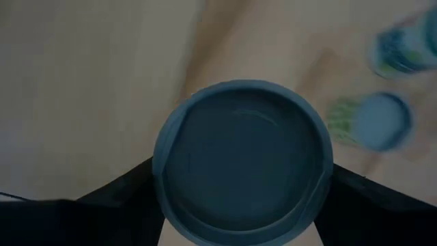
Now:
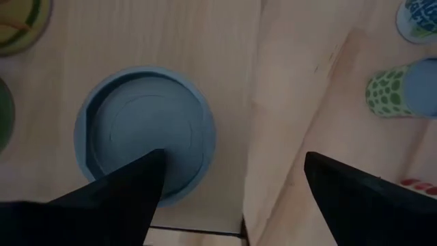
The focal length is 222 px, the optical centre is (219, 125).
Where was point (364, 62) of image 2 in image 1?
[330, 86]
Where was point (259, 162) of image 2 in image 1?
hidden
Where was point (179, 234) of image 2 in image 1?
hidden
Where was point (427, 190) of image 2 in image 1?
hidden
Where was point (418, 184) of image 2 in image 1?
hidden
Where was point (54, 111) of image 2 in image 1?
out of view
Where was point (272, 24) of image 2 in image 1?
[247, 34]
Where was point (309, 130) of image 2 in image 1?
hidden
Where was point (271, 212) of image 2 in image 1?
hidden
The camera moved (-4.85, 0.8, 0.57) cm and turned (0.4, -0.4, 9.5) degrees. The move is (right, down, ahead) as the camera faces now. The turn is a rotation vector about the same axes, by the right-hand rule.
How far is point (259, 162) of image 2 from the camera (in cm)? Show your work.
In image 1: hidden, so can't triangulate
Depth ~ 27.9 cm
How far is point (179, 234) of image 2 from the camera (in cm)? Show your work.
In image 1: hidden, so can't triangulate
Depth ~ 28.2 cm
